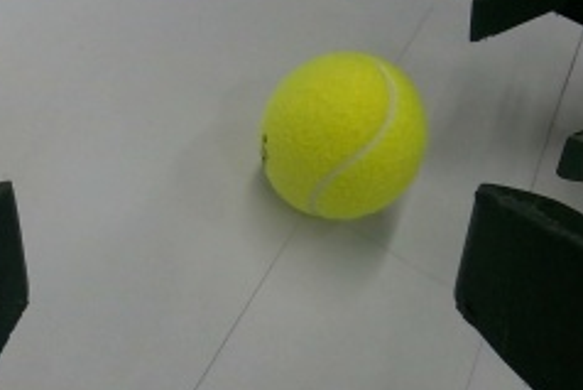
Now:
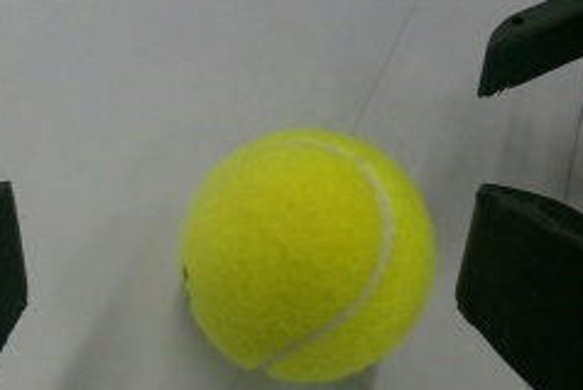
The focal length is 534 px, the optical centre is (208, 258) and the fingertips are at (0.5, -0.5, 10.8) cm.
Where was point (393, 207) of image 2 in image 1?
[397, 88]
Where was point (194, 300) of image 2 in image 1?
[270, 155]
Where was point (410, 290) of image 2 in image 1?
[409, 139]
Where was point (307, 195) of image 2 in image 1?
[344, 78]
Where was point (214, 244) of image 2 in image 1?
[285, 111]
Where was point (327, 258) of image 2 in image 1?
[355, 111]
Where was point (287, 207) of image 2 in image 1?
[331, 84]
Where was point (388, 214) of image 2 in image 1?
[394, 91]
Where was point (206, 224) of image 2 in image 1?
[281, 100]
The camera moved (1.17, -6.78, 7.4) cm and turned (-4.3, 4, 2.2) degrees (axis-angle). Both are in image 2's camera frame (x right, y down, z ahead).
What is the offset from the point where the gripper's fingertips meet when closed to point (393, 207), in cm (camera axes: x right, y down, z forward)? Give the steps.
In image 1: (397, 88)
Lens distortion: small
With the camera's turn undone = (397, 88) rotated by (4.3, -4, -2.2) degrees = (353, 40)
Shift in y = 40 - 207 = -167 px
Pixels from centre = 40 - 258 = -218 px
Depth = (focal length · move down - pixels from centre · move ahead) / shift = (534 · (-6.78) - (-218) · 7.4) / (-167) = (-3620.52 - (-1613.2)) / (-167) = -2007.32 / (-167) = 12.0 cm
Right of the camera = (x - centre x) · depth / focal length = (393 - 208) · 12.0 / 534 = 4.2 cm
Down from the camera = (y - centre y) · depth / focal length = (207 - 258) · 12.0 / 534 = -1.1 cm
From the fingertips = (right, down, depth) - fingertips = (4.2, -1.1, 12.0) - (0.5, -0.5, 10.8) = (3.7, -0.6, 1.2) cm
If I closed now, would that point be between the fingertips? maybe
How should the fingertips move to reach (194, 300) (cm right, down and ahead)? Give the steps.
In image 1: (270, 155)
Lens distortion: small
With the camera's turn undone = (270, 155) rotated by (4.3, -4, -2.2) degrees = (228, 112)
Shift in y = 112 - 300 = -188 px
Pixels from centre = 112 - 258 = -146 px
Depth = (focal length · move down - pixels from centre · move ahead) / shift = (534 · (-6.78) - (-146) · 7.4) / (-188) = (-3620.52 - (-1080.4)) / (-188) = -2540.12 / (-188) = 13.5 cm
Right of the camera = (x - centre x) · depth / focal length = (194 - 208) · 13.5 / 534 = -0.4 cm
Down from the camera = (y - centre y) · depth / focal length = (300 - 258) · 13.5 / 534 = 1.1 cm
From the fingertips = (right, down, depth) - fingertips = (-0.4, 1.1, 13.5) - (0.5, -0.5, 10.8) = (-0.9, 1.6, 2.7) cm
If I closed now, would that point be between the fingertips? no
